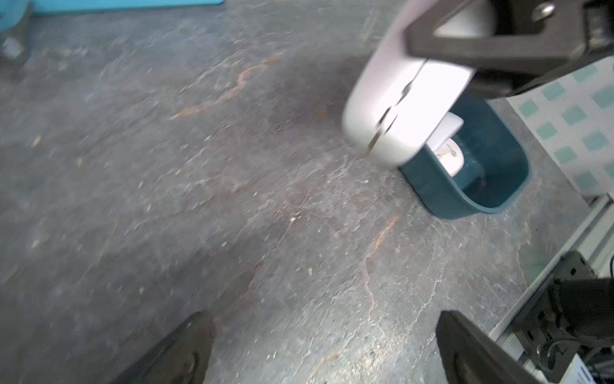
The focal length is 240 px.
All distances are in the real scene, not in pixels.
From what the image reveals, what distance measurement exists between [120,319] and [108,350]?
0.064 ft

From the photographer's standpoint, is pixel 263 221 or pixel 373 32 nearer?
pixel 263 221

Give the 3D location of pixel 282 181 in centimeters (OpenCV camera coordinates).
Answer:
(-2.6, -1.1, 27.4)

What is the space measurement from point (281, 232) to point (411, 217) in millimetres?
168

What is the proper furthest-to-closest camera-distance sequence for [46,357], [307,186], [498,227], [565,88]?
[565,88] > [498,227] > [307,186] > [46,357]

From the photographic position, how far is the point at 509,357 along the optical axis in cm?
6.5

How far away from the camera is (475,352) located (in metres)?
0.069

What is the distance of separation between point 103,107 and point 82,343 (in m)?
0.203

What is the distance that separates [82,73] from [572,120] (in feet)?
2.628

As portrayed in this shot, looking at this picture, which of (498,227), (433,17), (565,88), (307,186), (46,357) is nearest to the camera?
(433,17)

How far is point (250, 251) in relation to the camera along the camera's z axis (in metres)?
0.237

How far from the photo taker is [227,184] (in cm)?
25.6

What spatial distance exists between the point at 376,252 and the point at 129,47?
0.364 metres

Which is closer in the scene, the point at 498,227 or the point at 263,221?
the point at 263,221

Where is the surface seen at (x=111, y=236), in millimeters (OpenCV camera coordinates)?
(-168, 36, 214)

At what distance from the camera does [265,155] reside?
28.0cm

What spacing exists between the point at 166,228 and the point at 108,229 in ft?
0.144

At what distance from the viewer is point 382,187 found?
11.99 inches

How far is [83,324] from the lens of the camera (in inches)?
7.45

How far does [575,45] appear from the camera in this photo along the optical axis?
10.4 cm

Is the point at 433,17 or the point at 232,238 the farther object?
the point at 232,238

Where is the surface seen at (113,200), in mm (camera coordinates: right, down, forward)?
(-174, 8, 226)

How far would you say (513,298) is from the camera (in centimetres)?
29.2
